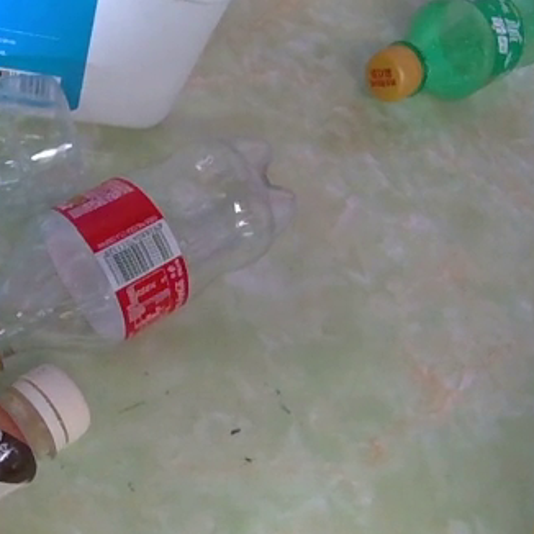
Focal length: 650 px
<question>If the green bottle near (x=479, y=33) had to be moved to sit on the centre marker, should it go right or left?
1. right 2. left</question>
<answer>2. left</answer>
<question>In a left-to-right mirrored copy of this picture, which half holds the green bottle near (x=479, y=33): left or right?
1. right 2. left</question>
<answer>2. left</answer>
